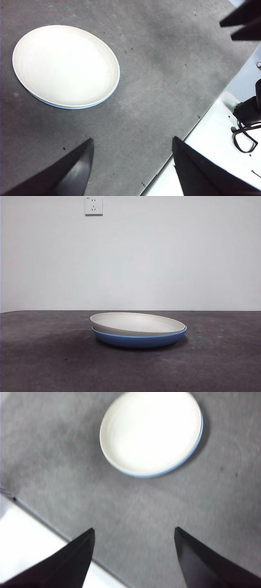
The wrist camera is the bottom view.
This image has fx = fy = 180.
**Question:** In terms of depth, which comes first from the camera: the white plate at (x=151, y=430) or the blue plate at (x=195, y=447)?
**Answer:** blue plate

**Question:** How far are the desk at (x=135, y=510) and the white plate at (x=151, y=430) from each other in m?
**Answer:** 0.170

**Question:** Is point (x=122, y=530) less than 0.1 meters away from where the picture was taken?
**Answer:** No

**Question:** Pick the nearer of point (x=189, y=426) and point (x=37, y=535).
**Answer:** point (x=189, y=426)

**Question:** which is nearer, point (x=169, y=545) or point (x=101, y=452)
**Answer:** point (x=169, y=545)

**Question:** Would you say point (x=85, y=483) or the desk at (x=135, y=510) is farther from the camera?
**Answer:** point (x=85, y=483)

